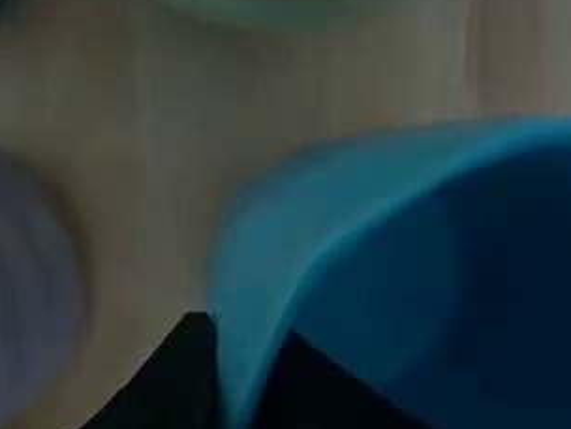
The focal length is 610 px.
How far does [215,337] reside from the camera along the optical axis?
9.3 cm

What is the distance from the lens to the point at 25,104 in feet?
0.639

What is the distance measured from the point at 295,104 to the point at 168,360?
135mm

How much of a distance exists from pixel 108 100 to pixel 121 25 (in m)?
0.024

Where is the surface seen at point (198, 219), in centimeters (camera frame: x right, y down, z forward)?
(-3.0, 0.2, 20.3)

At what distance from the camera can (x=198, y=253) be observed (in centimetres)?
20.3

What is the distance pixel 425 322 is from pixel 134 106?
0.113 meters

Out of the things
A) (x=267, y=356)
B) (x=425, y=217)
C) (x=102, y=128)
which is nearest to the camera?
(x=267, y=356)

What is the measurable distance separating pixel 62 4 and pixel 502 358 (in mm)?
164

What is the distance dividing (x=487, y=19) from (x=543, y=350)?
0.126 m

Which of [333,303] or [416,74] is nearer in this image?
[333,303]

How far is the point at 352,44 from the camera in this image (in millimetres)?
205

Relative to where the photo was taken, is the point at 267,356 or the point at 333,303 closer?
the point at 267,356

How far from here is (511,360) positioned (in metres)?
0.142

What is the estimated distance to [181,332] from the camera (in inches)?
3.71

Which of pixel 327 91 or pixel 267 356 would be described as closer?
pixel 267 356

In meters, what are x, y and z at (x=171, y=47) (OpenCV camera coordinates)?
(-0.038, -0.054, 0.198)

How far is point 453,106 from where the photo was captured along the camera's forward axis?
22.1cm

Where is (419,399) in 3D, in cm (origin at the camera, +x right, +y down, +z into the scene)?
(3.2, 4.6, 15.5)

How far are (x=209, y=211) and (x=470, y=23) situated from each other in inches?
4.24

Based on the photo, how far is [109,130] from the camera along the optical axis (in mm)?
199

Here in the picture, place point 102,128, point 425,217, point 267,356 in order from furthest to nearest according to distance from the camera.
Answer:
point 102,128 → point 425,217 → point 267,356

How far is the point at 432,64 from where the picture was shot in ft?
0.718
